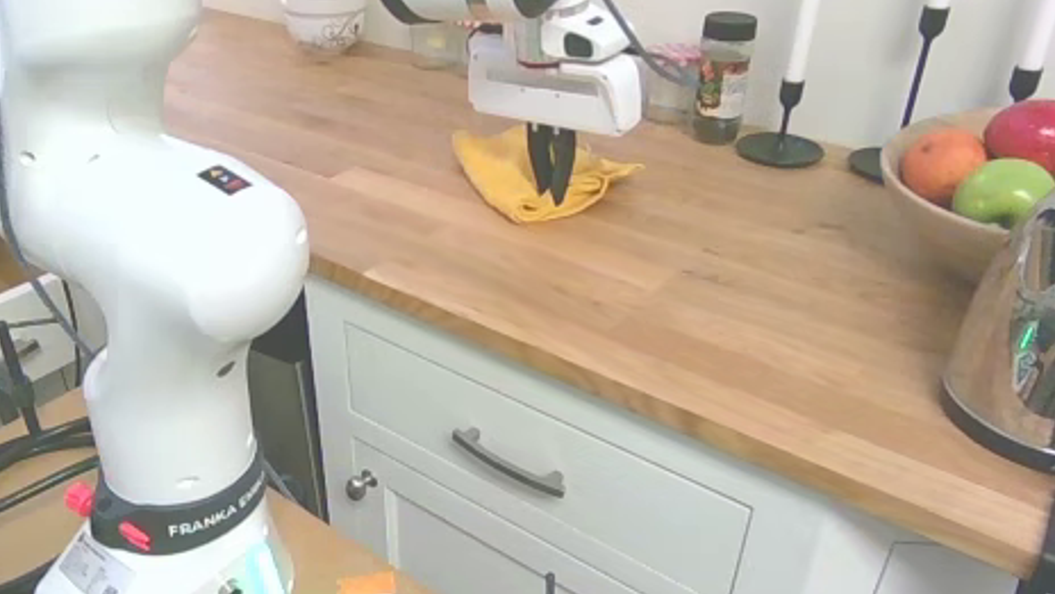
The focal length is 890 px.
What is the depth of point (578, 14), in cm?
85.6
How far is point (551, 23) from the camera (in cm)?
85.1
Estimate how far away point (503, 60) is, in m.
0.929
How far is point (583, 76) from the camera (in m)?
0.872
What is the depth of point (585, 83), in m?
0.878
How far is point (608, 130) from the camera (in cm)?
88.3
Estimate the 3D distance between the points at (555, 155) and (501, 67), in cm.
11.0
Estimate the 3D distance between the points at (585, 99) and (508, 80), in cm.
9.8
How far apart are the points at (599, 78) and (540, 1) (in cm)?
12.1
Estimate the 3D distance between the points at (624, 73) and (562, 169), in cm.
13.9
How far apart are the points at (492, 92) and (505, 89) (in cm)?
2.0
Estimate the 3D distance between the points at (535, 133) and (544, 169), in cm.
4.1
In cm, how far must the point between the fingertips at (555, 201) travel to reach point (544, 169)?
4.4
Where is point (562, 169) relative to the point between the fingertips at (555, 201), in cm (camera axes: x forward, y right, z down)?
-3.4, 0.2, -3.0
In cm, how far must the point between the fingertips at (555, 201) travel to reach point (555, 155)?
6.3
